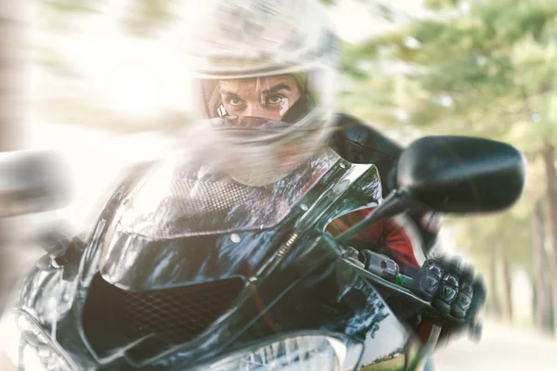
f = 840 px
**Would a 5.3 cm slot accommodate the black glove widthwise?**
No

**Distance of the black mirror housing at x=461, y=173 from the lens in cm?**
101.3 cm

